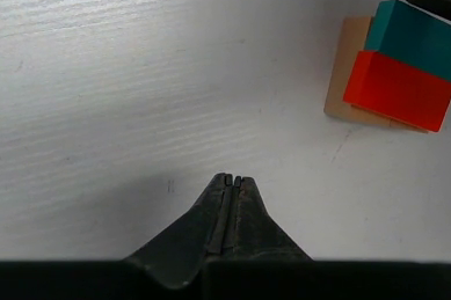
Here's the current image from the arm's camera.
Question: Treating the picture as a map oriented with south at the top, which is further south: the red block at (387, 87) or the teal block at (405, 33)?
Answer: the teal block

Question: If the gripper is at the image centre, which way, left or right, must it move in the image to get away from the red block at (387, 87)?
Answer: left

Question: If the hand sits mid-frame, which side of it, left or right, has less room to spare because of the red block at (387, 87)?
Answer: right

